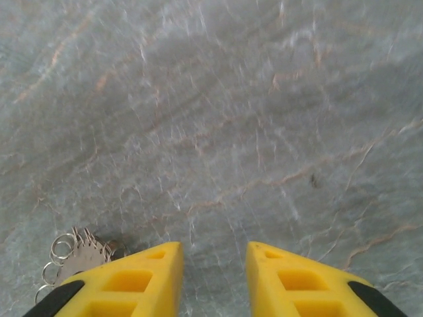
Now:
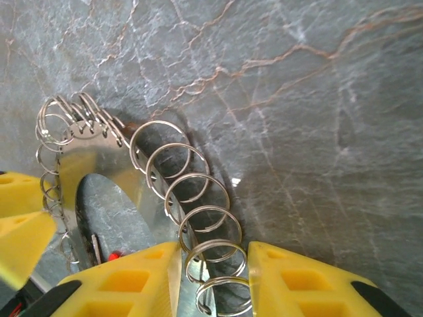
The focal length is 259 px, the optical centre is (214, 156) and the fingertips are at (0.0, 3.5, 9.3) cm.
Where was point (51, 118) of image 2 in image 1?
[60, 244]
